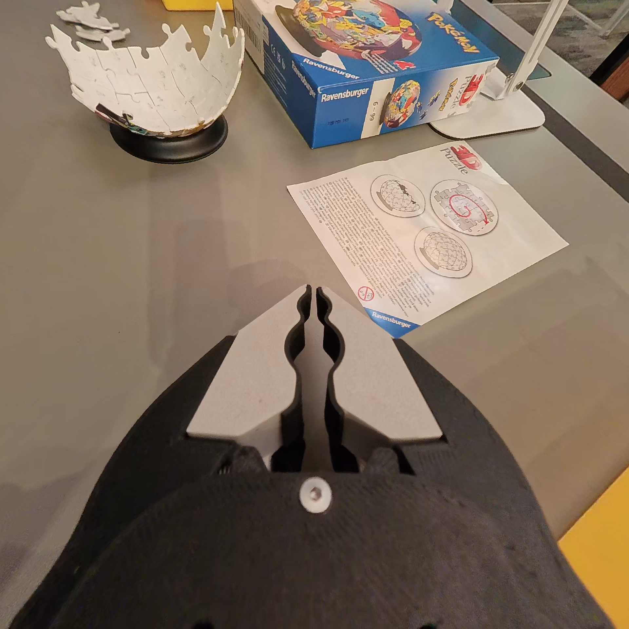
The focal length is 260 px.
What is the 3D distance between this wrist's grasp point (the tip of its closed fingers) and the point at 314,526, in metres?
0.119

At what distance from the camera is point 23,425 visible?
0.423 ft

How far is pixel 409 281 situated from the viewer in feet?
0.649

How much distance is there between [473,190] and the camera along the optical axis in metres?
0.250

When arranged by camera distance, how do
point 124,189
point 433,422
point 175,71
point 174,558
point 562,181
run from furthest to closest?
point 562,181
point 175,71
point 124,189
point 433,422
point 174,558

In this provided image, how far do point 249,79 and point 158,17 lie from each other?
13.8 cm

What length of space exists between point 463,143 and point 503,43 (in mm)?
286

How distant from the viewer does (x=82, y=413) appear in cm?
13.5

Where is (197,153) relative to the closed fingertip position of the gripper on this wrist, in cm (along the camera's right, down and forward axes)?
(-9.4, -11.4, 5.8)

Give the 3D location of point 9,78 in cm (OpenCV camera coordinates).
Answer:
(-25.5, -19.7, 22.1)

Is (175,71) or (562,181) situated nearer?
(175,71)

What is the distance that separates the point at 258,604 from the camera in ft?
0.124

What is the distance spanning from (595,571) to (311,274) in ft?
0.747

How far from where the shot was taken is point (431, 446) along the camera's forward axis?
0.062m

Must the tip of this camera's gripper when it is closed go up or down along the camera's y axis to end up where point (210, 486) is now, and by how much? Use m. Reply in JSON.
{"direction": "down", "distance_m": 0.048}

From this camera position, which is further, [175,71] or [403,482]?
[175,71]

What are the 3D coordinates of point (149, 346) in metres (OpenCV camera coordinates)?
(-0.096, 0.018, 0.153)

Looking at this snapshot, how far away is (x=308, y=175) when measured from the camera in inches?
8.93

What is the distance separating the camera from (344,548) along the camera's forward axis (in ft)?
0.142

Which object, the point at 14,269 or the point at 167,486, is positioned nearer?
the point at 167,486

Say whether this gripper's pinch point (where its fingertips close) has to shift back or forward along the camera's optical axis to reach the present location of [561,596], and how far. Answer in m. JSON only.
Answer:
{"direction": "back", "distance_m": 0.111}

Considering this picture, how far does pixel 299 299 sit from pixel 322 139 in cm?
18.9

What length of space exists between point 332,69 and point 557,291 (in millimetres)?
252

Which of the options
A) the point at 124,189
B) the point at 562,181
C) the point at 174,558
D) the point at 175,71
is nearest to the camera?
the point at 174,558

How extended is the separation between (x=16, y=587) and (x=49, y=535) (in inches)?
0.70

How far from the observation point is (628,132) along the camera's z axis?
1.117 ft

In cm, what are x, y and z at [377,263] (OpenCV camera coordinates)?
(4.8, -3.8, 20.0)
